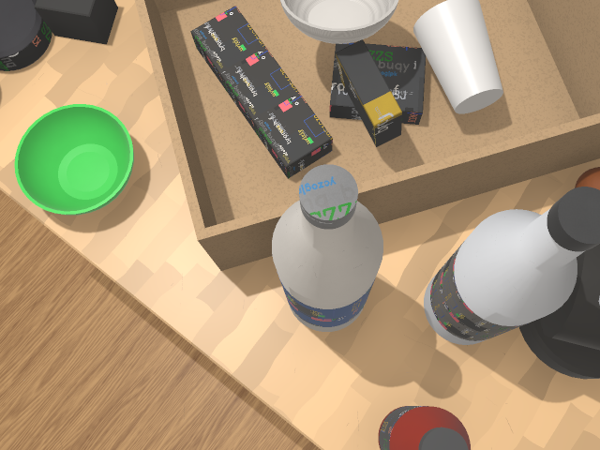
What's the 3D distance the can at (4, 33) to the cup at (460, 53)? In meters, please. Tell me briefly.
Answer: They're about 0.454 m apart.
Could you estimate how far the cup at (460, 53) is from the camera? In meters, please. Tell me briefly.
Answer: It's roughly 0.588 m from the lens.
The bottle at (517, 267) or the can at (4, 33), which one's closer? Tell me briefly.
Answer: The bottle is nearer.
